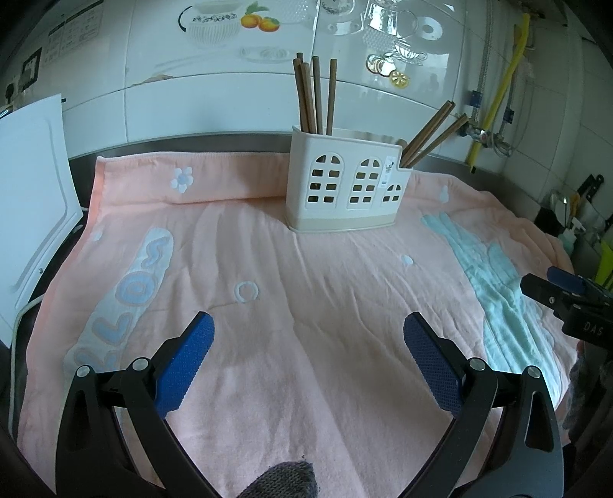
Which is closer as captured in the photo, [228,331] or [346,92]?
[228,331]

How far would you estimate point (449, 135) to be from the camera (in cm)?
27.3

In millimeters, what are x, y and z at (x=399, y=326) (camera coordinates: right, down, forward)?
(96, 84, 229)

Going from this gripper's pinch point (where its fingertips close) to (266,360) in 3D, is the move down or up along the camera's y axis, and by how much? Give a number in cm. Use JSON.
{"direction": "down", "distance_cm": 6.1}

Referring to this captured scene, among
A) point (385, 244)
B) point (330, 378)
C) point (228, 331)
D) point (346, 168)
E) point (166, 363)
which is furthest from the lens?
point (385, 244)

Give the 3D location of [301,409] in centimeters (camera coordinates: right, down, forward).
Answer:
(-0.6, 12.6, 15.4)

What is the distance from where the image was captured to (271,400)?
6.17 inches

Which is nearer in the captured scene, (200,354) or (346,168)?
(200,354)

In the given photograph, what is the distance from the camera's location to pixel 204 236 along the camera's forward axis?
30.4cm

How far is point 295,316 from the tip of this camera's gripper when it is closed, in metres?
0.101

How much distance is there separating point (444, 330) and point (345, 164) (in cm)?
23.9

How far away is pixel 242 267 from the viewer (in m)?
0.269

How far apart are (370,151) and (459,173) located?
0.362 meters

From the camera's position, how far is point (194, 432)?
12.1cm

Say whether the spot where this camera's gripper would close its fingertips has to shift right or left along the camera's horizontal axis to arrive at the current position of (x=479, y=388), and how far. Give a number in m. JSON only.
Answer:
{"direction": "right", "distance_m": 0.054}

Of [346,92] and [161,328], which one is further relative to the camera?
[346,92]

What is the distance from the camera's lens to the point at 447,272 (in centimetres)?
31.2

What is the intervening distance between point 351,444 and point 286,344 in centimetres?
10.6

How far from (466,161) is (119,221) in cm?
78.3

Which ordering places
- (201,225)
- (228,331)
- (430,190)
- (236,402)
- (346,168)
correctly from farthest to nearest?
(430,190), (201,225), (346,168), (228,331), (236,402)

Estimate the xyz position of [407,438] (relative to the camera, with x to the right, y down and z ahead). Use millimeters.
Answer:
(81, 157, 135)

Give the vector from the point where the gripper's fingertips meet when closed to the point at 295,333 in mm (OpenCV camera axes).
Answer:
(-12, 45, 80)

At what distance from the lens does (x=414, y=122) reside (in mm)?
411

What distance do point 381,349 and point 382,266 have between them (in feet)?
0.418

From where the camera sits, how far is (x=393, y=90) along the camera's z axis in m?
0.360

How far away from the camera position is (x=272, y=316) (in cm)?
22.2

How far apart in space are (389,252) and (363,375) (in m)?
0.196
